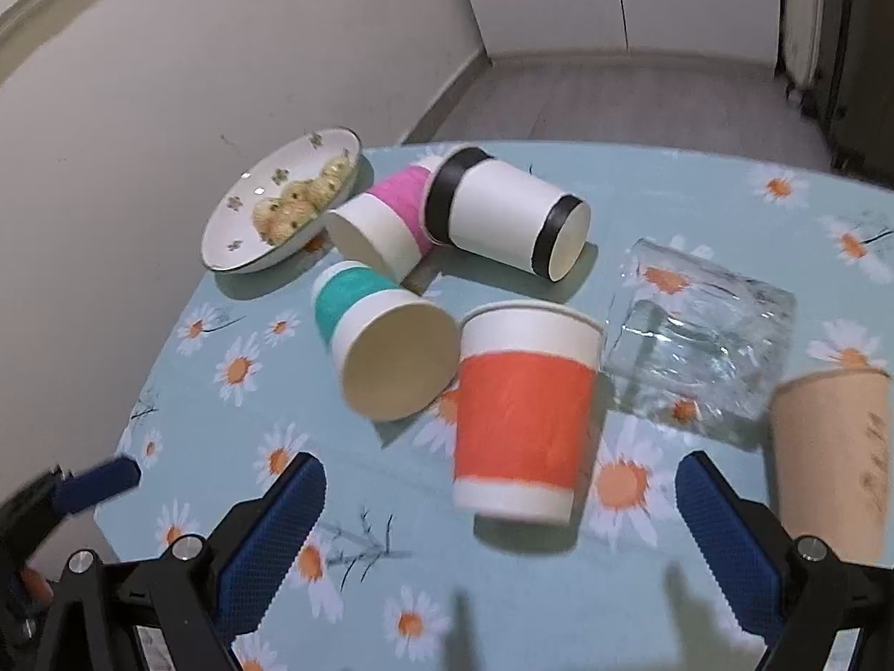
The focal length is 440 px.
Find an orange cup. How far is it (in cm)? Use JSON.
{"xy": [528, 411], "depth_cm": 17.7}
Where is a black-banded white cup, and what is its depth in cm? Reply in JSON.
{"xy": [507, 212], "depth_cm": 24.9}
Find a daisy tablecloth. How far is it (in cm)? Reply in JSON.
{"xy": [645, 635], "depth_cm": 16.5}
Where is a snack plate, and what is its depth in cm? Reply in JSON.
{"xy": [283, 201], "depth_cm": 37.6}
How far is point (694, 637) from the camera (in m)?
0.16
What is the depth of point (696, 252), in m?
0.27
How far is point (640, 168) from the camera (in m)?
0.32
